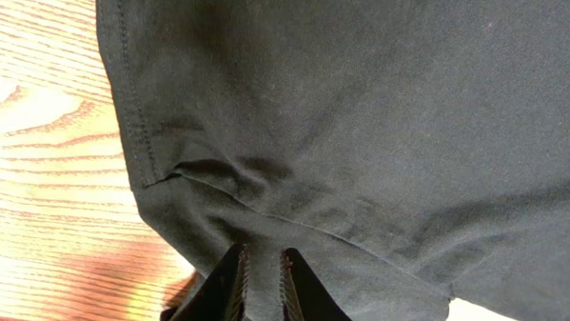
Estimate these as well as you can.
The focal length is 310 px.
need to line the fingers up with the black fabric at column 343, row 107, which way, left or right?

right

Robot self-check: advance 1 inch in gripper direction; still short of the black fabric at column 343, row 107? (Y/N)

Y

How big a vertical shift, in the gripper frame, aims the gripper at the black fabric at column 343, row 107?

1.0 inches up

